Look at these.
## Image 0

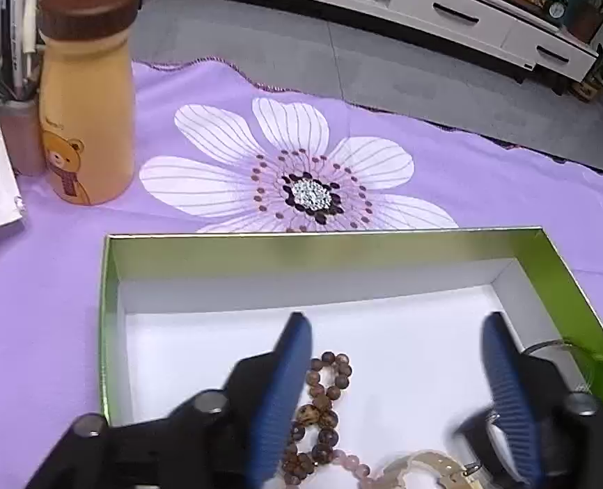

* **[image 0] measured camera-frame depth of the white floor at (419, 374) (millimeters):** 255
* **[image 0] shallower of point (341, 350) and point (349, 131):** point (341, 350)
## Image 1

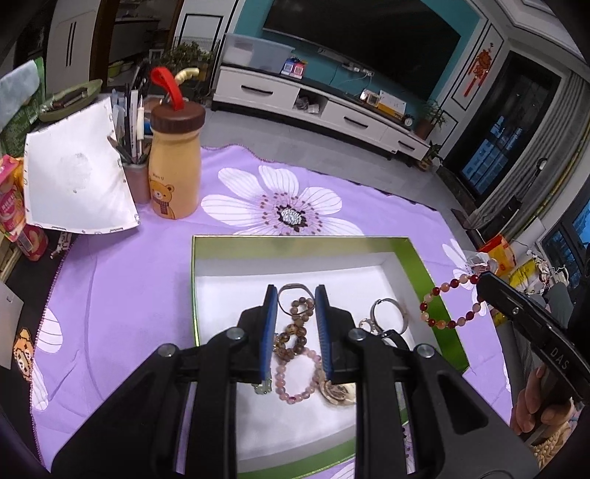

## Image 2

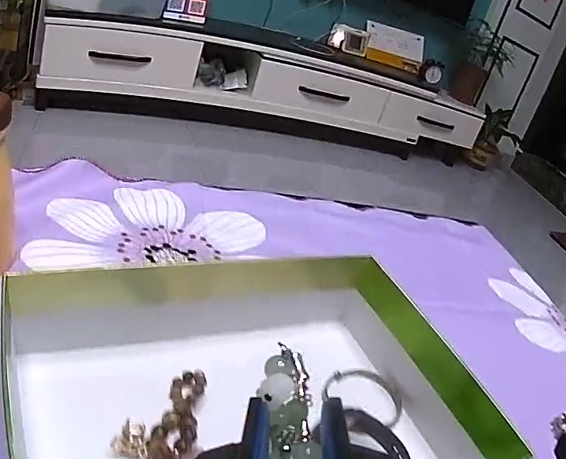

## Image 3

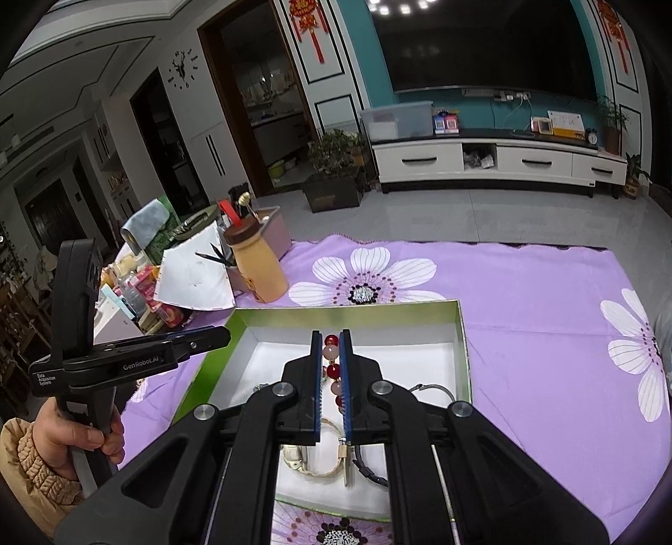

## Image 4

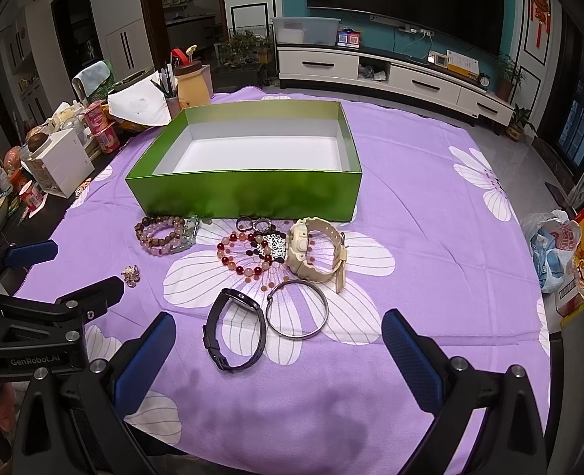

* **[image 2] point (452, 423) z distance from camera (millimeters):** 300
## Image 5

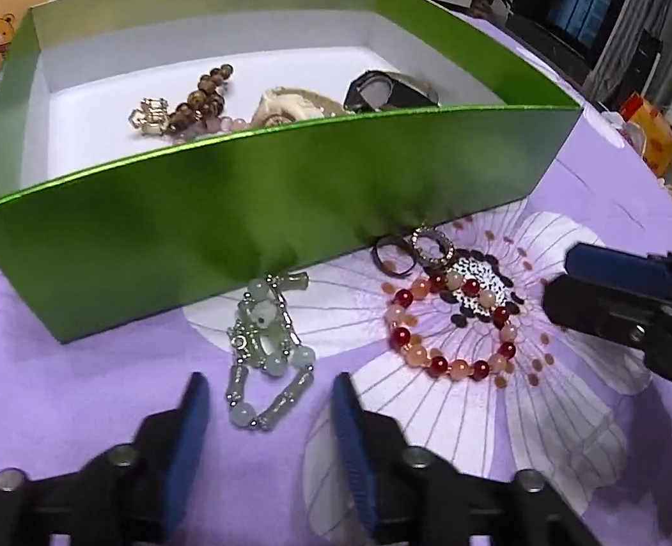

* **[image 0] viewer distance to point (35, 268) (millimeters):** 232
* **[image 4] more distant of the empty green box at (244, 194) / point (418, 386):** empty green box at (244, 194)
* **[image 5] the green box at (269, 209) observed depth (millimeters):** 120
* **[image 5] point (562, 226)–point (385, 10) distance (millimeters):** 219
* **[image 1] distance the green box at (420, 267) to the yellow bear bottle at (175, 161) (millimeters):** 326
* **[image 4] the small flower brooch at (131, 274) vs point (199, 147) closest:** small flower brooch at (131, 274)
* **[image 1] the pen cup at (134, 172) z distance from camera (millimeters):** 217
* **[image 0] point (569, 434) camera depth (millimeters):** 65
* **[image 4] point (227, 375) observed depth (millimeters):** 185
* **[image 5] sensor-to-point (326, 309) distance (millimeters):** 154
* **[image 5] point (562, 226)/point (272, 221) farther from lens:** point (562, 226)
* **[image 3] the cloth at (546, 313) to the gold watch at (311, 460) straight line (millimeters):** 336
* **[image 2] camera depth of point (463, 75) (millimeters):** 2308
